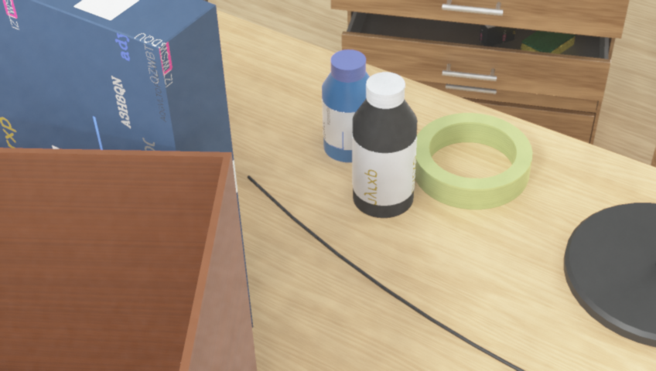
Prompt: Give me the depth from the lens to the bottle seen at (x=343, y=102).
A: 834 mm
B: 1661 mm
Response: A

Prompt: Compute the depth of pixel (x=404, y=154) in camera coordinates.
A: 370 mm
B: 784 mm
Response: B

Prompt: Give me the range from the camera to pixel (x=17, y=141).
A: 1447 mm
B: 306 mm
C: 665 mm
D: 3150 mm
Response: C

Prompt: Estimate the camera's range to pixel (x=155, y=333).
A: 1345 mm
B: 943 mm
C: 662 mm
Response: C

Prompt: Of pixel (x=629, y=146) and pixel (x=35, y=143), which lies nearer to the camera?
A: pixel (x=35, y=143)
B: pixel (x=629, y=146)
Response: A

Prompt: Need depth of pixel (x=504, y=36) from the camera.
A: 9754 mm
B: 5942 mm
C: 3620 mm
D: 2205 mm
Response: D

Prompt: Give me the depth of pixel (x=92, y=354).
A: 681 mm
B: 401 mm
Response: A

